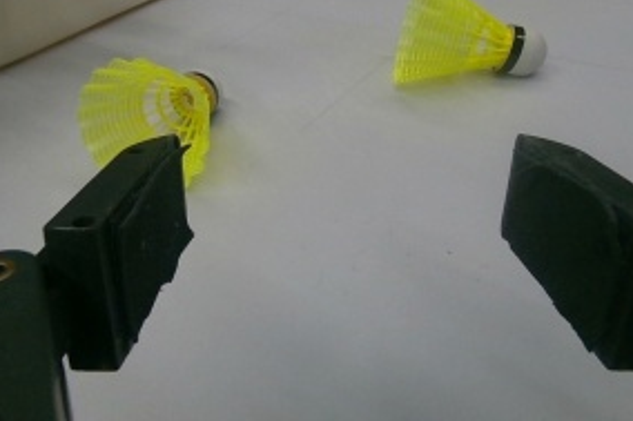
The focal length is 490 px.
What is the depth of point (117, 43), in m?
0.385
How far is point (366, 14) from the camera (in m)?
0.375
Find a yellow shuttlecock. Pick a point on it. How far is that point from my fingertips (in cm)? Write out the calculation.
Where the fingertips would meet: at (344, 181), depth ≈ 11.2 cm
Yellow shuttlecock: at (455, 41), depth ≈ 25.7 cm
Ahead = object depth − fingertip depth = 25.7 − 11.2 = 14.5 cm
Right of the fingertips ≈ 7.0 cm
Down from the fingertips ≈ -6.6 cm
Total distance = √(ahead² + right² + down²) = √(14.5² + 7.0² + (-6.6)²) = 17.4 cm
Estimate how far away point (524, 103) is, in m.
0.254
